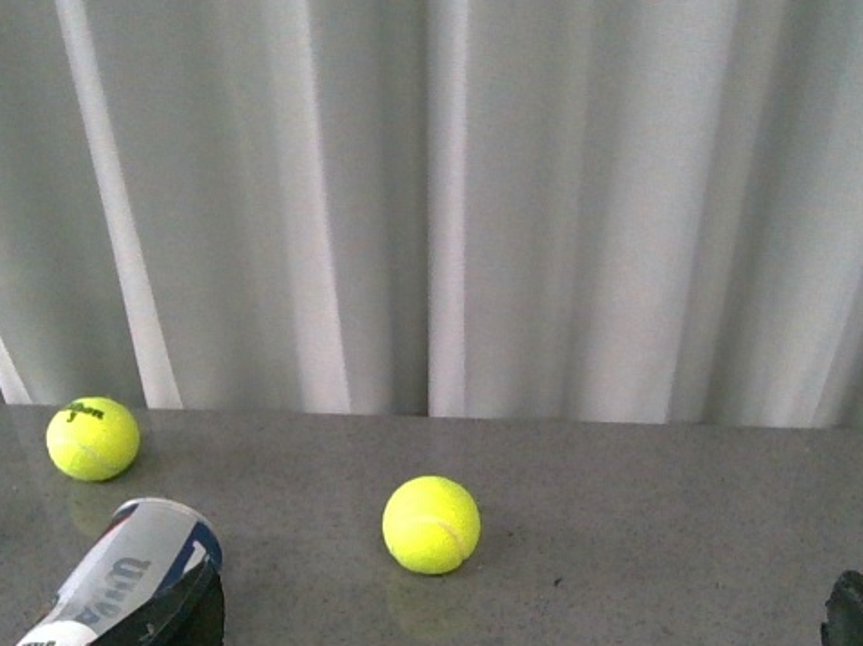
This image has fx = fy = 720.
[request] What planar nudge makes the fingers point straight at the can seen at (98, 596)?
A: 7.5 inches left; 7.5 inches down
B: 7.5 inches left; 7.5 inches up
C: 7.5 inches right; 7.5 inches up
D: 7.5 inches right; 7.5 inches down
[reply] A: 7.5 inches left; 7.5 inches down
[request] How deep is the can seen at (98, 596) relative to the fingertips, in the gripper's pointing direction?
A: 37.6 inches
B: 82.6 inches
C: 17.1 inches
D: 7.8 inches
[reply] D: 7.8 inches
